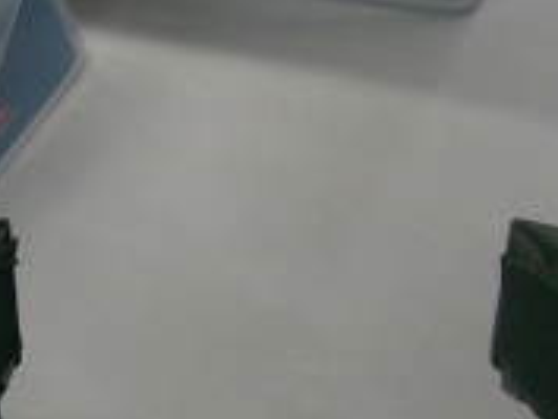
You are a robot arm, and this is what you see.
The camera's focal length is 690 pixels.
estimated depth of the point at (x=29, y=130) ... 22.6 cm
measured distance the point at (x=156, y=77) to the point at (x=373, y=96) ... 7.5 cm
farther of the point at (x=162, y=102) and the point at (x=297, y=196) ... The point at (x=162, y=102)
